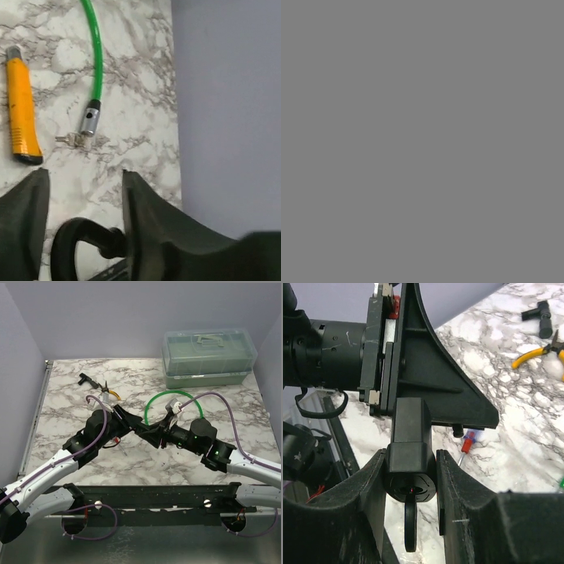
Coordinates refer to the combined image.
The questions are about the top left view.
* **the orange utility knife at column 19, row 107 width, estimated (centimeters):** 3
* **measured depth of the tiny silver key at column 68, row 138 (centimeters):** 45
* **the orange utility knife at column 19, row 107 estimated length (centimeters):** 14
* **the orange utility knife at column 19, row 107 depth from viewpoint (centimeters):** 36
* **distance from the tiny silver key at column 68, row 138 to the orange utility knife at column 19, row 107 (centimeters):** 11
